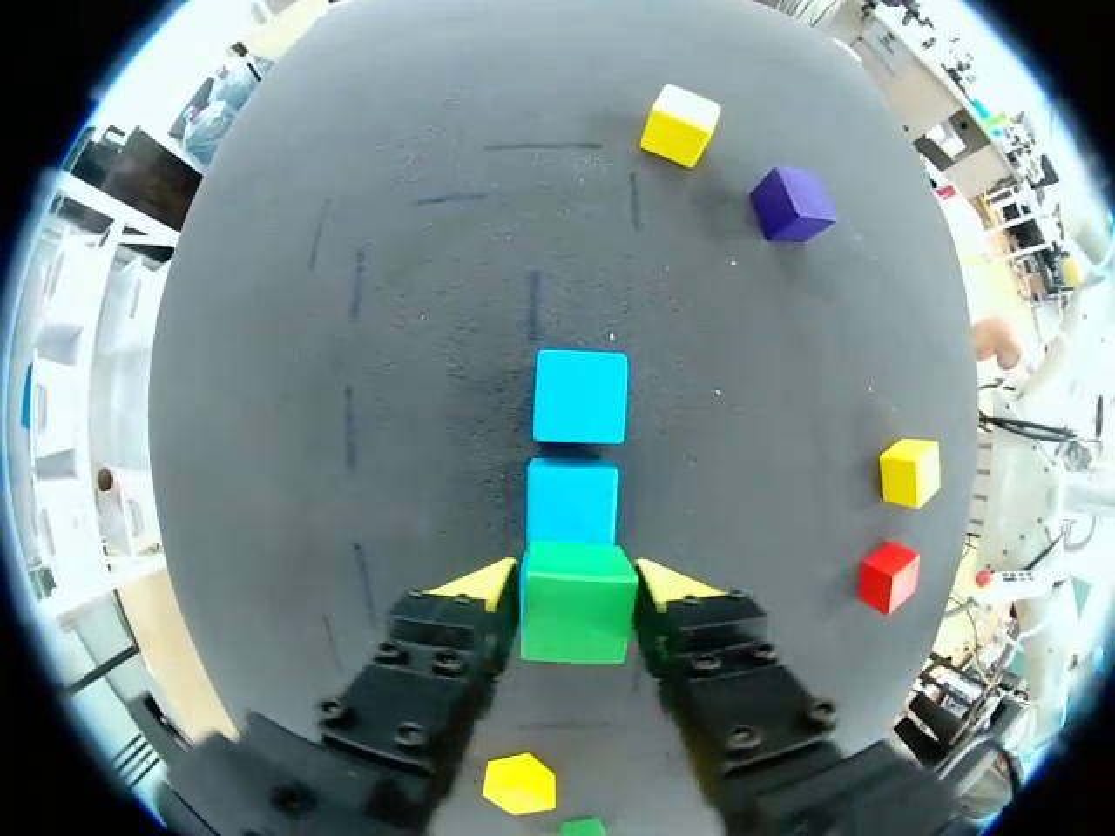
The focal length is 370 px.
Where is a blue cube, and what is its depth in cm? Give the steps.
Pixel: (579, 384)
Edge pixels: (579, 441), (582, 350)
Apparent size = sqrt((582 - 579)^2 + (441 - 350)^2) = 91 px
Physical size: about 3.0 cm
Distance = focal length * physical size / apparent size = 370 * 3.0 / 91 = 12.2 cm
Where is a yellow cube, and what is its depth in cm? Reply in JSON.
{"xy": [675, 122], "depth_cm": 12.2}
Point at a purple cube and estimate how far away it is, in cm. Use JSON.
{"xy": [795, 209], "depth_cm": 12.4}
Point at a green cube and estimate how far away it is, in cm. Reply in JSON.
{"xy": [579, 587], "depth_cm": 8.9}
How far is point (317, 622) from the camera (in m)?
0.140
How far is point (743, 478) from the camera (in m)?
0.154
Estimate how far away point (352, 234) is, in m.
0.140
